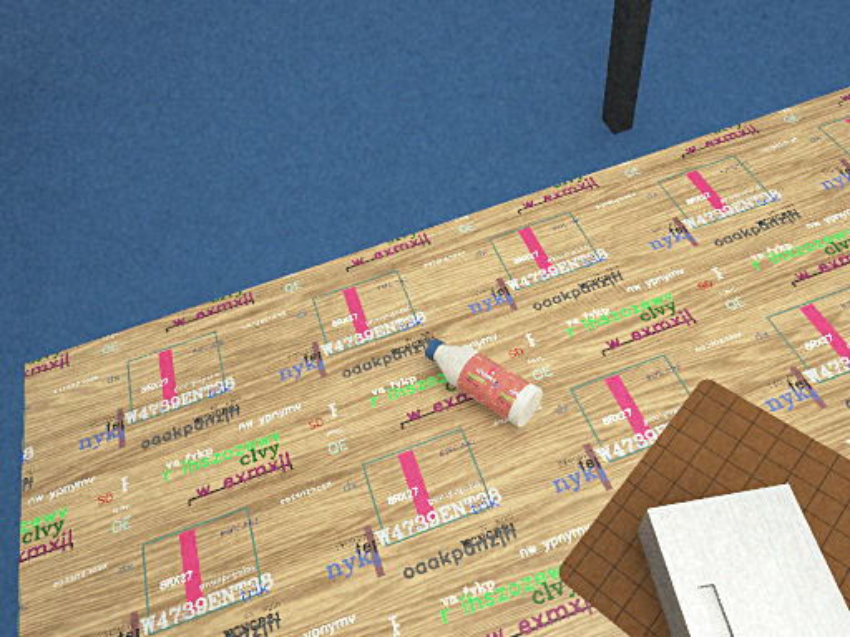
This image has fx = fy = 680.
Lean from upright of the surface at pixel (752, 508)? Approximately 90 degrees
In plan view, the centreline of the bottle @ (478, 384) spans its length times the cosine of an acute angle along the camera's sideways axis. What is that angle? Approximately 39 degrees
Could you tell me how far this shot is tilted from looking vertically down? Approximately 36 degrees
